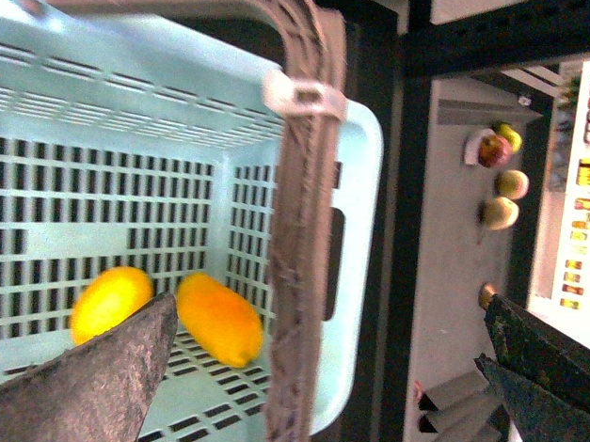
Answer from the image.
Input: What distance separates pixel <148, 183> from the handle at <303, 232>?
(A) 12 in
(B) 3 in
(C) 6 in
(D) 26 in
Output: (A)
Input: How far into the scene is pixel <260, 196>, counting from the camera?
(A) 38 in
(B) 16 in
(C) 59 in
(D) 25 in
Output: (B)
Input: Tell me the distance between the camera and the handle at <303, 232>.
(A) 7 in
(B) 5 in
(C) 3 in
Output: (B)
